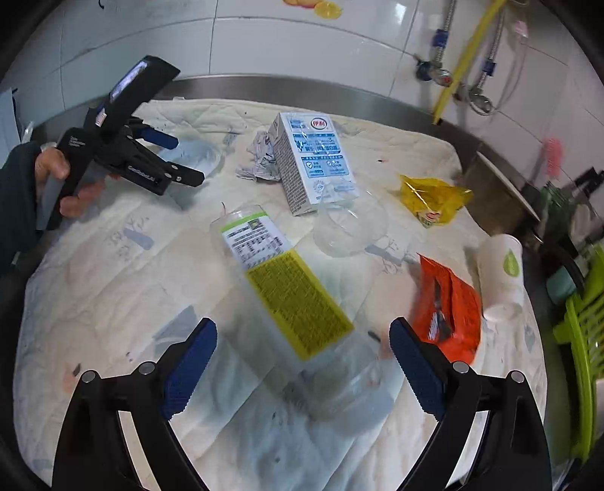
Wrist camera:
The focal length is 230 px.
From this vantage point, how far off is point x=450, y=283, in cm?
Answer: approx. 17 cm
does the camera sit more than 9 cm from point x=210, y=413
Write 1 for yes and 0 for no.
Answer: 1
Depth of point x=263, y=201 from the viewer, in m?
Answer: approx. 0.25 m
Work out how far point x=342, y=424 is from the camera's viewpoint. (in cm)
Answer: approx. 13 cm
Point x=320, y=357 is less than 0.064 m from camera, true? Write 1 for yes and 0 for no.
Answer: 0
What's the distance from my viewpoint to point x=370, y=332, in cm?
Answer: approx. 17 cm
